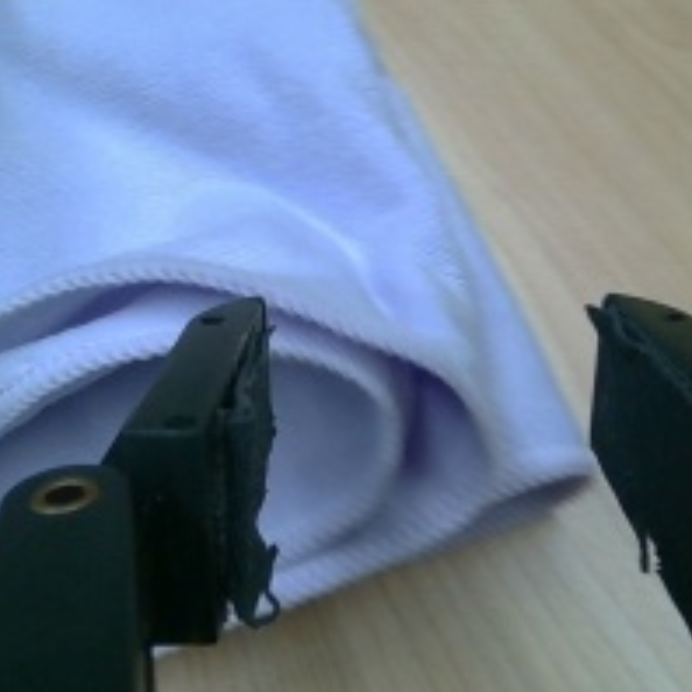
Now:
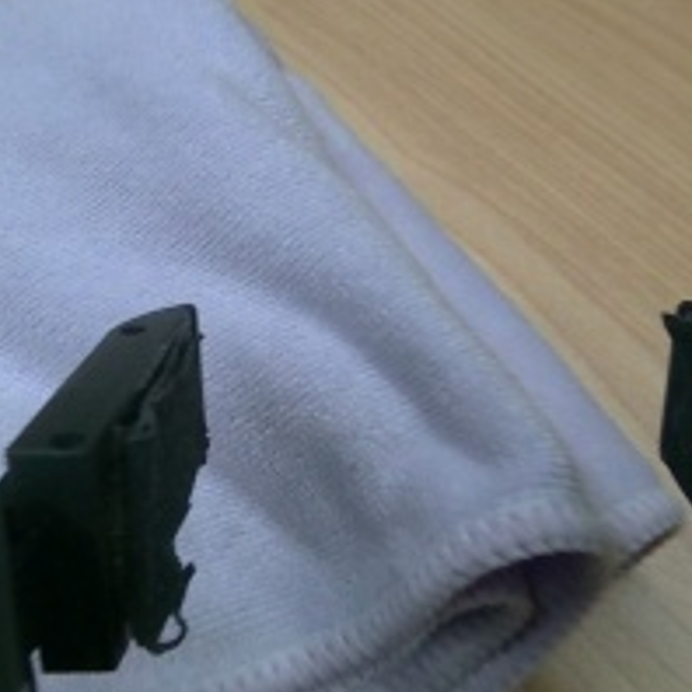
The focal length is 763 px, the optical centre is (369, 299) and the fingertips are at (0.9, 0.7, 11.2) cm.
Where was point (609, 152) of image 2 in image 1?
[631, 195]
